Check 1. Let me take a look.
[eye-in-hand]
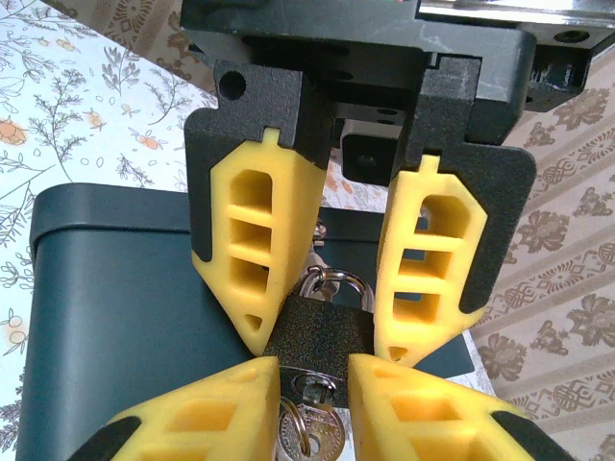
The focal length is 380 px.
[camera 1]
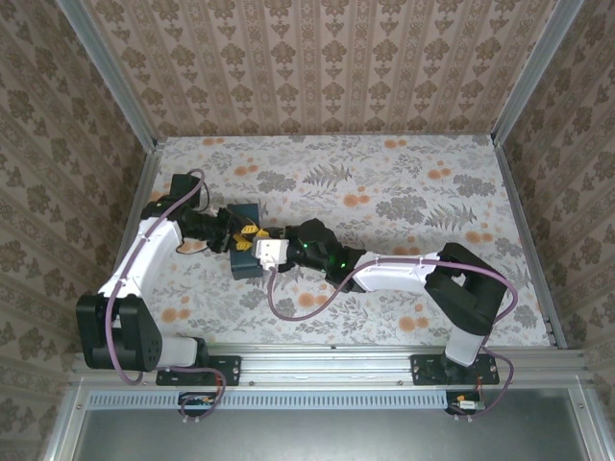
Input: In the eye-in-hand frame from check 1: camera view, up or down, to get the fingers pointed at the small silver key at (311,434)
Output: Down
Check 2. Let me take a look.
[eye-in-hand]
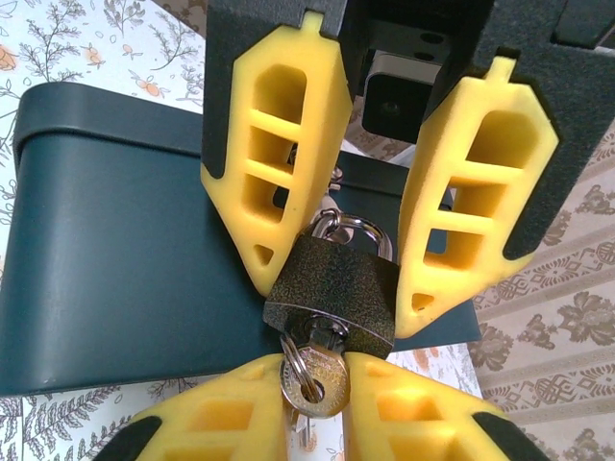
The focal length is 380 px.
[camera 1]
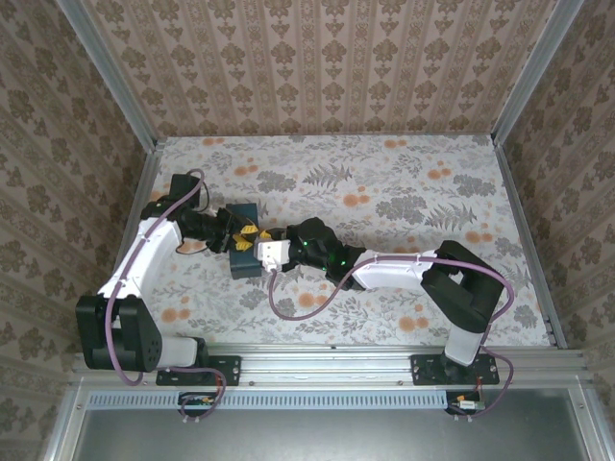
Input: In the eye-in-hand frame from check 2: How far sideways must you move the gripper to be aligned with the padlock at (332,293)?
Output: Right by 0.4 centimetres
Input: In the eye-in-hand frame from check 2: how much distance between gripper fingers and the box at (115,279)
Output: Approx. 5.3 centimetres
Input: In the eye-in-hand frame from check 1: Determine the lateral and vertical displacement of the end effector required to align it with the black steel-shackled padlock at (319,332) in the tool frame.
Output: Right by 0.1 centimetres; up by 0.3 centimetres
